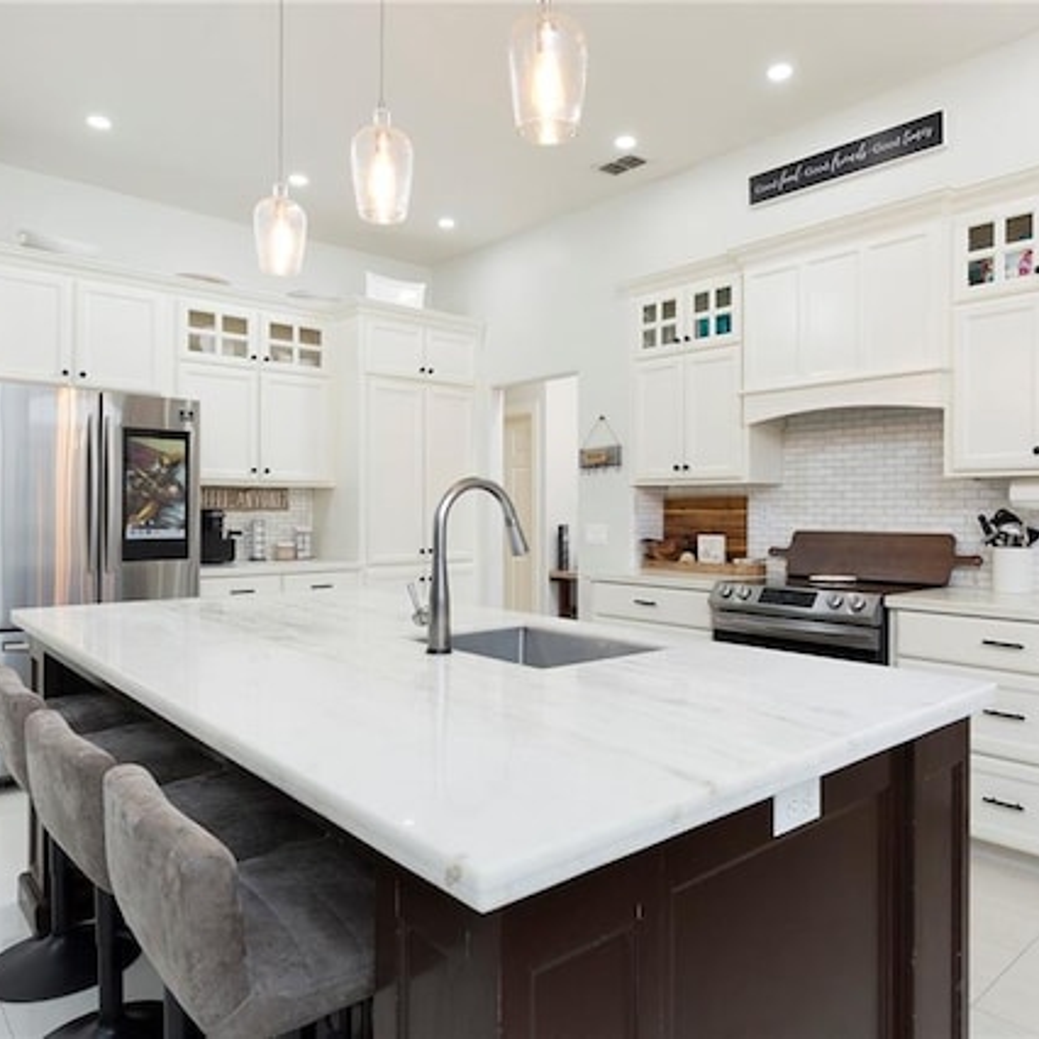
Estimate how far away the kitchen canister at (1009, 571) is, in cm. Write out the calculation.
Opposite edges: (1011, 547), (1011, 595)
Actual size: about 19.3 cm
Size in the image = 595 - 547 = 48 px
Focal length: about 820 px
Depth = focal length * actual size / size in the image = 820 * 19.3 / 48 = 329.7 cm
